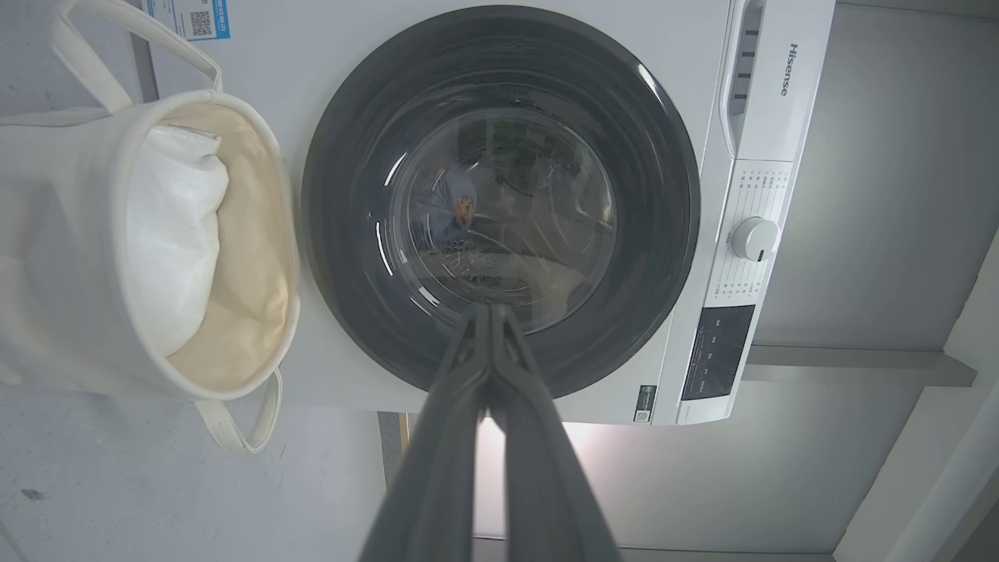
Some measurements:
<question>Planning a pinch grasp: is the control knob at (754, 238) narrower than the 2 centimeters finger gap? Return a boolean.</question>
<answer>false</answer>
